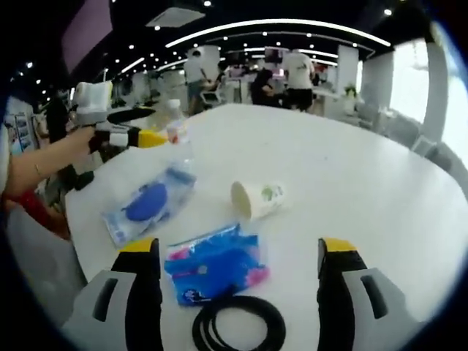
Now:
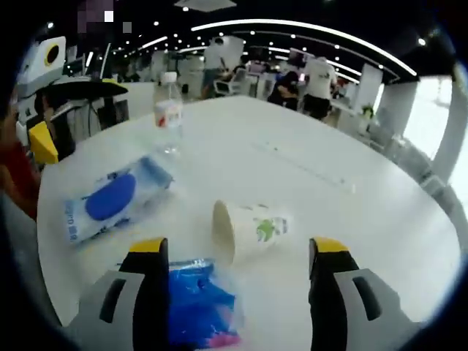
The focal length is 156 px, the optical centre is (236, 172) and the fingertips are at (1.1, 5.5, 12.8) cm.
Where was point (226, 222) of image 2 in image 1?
[242, 193]
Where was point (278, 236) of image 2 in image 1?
[278, 197]
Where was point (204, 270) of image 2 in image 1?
[234, 230]
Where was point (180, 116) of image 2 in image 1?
[188, 132]
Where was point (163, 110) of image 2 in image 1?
[174, 130]
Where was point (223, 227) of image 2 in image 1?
[241, 197]
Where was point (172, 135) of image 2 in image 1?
[185, 148]
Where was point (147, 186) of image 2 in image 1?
[177, 187]
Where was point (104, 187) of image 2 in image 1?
[139, 197]
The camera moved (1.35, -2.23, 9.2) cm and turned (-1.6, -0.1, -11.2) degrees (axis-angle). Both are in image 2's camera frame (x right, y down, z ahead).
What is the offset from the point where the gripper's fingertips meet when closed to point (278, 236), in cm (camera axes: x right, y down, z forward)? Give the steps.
Match in image 1: (278, 197)
Lens distortion: too large to triangulate
Estimated depth ≈ 14.4 cm
Right of the camera ≈ 4.2 cm
Down from the camera ≈ 6.5 cm
From the fingertips = (right, down, depth) - fingertips = (4.2, 6.5, 14.4) - (1.1, 5.5, 12.8) = (3.1, 1.0, 1.6) cm
Between the fingers? no
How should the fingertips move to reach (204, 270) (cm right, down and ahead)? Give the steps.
Match in image 1: (234, 230)
Lens distortion: too large to triangulate
Estimated depth ≈ 13.7 cm
Right of the camera ≈ -3.4 cm
Down from the camera ≈ 10.2 cm
From the fingertips = (right, down, depth) - fingertips = (-3.4, 10.2, 13.7) - (1.1, 5.5, 12.8) = (-4.5, 4.7, 0.9) cm
Between the fingers? no
